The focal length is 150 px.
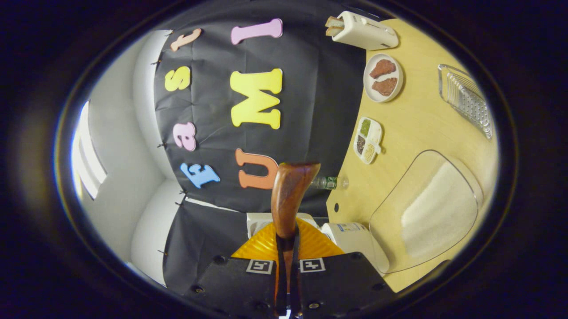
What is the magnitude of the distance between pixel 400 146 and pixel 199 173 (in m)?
1.271

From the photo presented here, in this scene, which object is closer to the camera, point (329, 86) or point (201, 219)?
point (329, 86)

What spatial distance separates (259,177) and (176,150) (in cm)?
76.7

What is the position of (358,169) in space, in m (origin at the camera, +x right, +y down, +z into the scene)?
(0.322, 0.040, 0.565)

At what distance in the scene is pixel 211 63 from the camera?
1.785 feet

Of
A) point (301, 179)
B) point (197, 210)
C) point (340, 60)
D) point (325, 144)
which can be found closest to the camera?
point (301, 179)

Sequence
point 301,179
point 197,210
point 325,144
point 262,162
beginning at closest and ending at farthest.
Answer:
point 301,179 < point 325,144 < point 262,162 < point 197,210

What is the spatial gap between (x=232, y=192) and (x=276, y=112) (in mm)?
760

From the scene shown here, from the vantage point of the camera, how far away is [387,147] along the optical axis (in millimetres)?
365

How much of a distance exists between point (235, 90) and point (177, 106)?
19.79 inches

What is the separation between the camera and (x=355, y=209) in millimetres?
531

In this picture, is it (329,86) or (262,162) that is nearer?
(329,86)

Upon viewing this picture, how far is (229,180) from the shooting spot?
1006 millimetres

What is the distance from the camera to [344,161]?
0.741 m

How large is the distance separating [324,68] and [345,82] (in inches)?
4.91

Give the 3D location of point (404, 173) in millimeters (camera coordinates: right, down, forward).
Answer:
(317, 35, 276)

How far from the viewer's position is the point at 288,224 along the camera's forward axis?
0.101 meters

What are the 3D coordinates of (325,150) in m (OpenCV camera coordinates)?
(0.231, -0.069, 0.787)

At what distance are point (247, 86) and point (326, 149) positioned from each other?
1.931ft

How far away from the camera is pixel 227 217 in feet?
4.012

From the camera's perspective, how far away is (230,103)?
712 millimetres

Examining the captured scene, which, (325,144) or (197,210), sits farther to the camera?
(197,210)

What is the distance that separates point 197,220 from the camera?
1.149 metres
